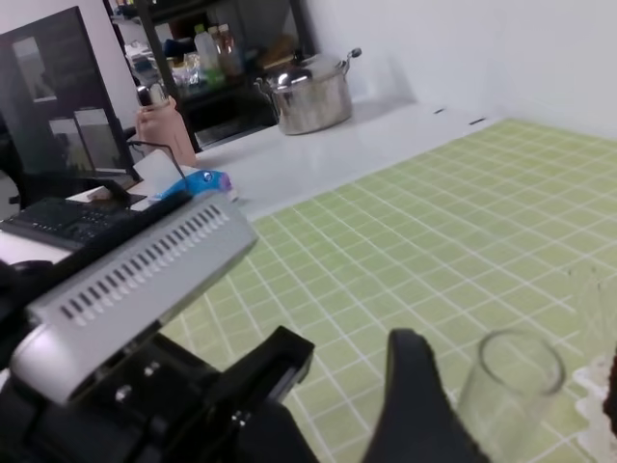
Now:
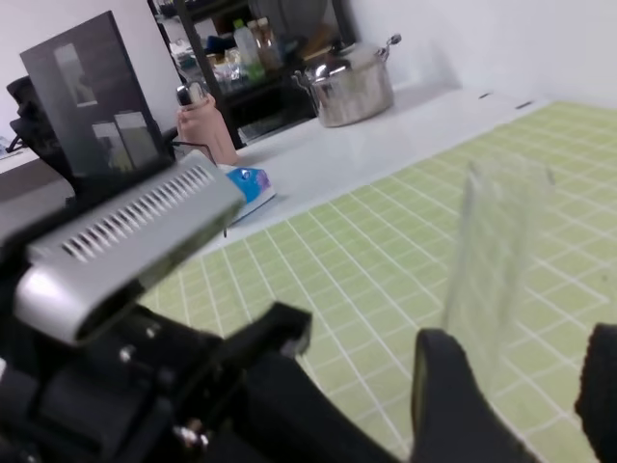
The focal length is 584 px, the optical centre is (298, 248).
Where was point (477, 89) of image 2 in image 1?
[432, 104]
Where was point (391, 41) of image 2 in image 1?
[352, 55]
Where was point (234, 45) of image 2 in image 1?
[194, 50]
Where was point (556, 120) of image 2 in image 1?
[508, 136]
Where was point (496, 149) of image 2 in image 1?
[452, 162]
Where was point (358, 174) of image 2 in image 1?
[319, 180]
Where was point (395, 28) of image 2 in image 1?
[355, 42]
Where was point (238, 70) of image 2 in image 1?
[197, 75]
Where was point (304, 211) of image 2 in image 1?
[267, 215]
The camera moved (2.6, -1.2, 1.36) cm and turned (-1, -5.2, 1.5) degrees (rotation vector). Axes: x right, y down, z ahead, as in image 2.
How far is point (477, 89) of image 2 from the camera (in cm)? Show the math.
Match in image 1: (432, 104)
Lens distortion: small
Without the rotation = (432, 104) rotated by (1, 5.2, -1.5) degrees = (486, 85)
Parallax in x = 486 − 477 = 9 px, too small to triangulate
Depth ≈ 129.2 cm
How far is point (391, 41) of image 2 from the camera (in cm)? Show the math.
Match in image 1: (352, 55)
Lens distortion: small
Without the rotation = (352, 55) rotated by (1, 5.2, -1.5) degrees = (401, 39)
Parallax in x = 401 − 391 = 10 px
Pixels from centre = 401 − 298 = 103 px
Depth = (focal length × move right − pixels from centre × move ahead) / parallax = (584 × 2.6 − 103 × 1.36) / 10 = (1518.4 − 140.08) / 10 = 1378.32 / 10 = 137.8 cm
